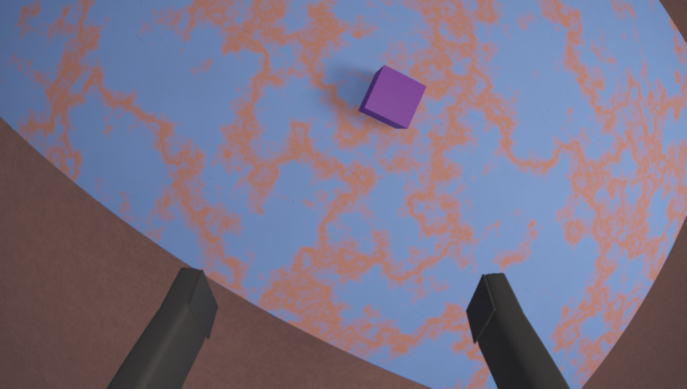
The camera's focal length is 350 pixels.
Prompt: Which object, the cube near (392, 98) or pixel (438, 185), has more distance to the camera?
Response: pixel (438, 185)

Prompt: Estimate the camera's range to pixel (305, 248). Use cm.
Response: around 37.6 centimeters

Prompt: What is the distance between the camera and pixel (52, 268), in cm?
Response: around 121.7 centimeters

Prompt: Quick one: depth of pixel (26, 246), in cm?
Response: around 118.5 centimeters

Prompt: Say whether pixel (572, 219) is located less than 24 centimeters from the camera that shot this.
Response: no

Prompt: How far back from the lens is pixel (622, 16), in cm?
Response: around 36.1 centimeters

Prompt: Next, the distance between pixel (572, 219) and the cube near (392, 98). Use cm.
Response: around 30.7 centimeters

